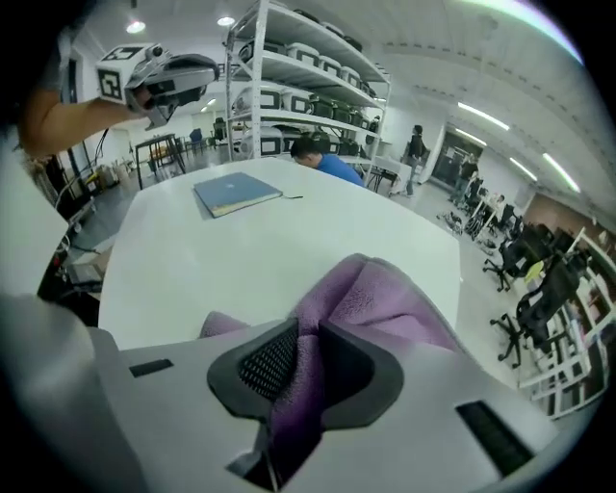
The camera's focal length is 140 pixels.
[INFO] depth of the point at (223, 235): 19 cm.
[INFO] depth of the point at (269, 307): 13 cm.
[INFO] depth of the point at (318, 273): 16 cm.
[INFO] depth of the blue notebook at (237, 192): 28 cm.
[INFO] depth of the point at (370, 181): 274 cm.
[INFO] depth of the point at (307, 272): 17 cm.
